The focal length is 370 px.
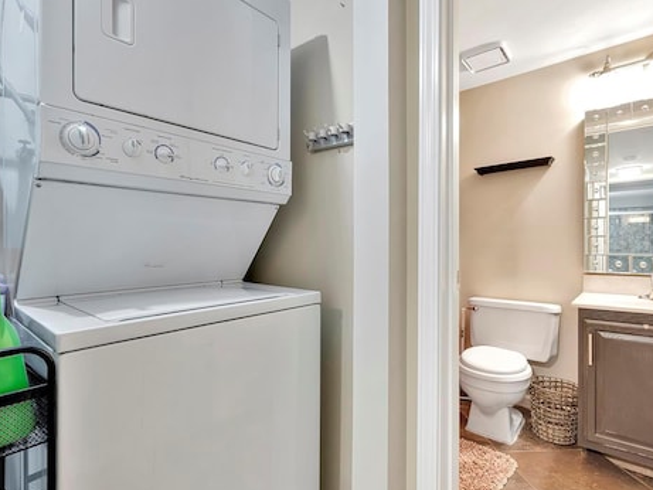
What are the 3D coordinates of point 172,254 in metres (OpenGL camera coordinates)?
(-0.49, -0.03, -1.17)

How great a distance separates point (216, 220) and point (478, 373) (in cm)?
176

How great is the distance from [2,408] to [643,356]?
8.16 ft

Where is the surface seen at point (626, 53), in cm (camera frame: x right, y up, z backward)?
(186, 118, -234)

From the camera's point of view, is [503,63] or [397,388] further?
[503,63]

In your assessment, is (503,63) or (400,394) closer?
(400,394)

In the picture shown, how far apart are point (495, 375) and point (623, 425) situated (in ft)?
2.07

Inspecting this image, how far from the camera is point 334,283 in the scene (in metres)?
1.36

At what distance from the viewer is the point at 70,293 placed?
100cm

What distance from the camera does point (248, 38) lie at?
121 cm

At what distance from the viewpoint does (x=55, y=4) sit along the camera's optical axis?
819 millimetres

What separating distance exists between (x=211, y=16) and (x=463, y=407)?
2.77 meters

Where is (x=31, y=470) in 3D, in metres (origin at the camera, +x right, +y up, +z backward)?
(-0.63, -0.48, -0.78)

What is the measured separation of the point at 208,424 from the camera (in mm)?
897

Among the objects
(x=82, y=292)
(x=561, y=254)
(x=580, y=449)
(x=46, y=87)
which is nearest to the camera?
(x=46, y=87)

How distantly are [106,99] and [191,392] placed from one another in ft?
2.39

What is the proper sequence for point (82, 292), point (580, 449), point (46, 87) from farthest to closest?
1. point (580, 449)
2. point (82, 292)
3. point (46, 87)

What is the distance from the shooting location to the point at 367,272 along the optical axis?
3.57ft

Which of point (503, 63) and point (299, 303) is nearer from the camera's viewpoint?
point (299, 303)

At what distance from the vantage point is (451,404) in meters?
1.05

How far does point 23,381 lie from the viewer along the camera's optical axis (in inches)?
28.8

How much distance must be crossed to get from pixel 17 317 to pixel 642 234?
118 inches

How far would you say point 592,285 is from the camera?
2.38 m
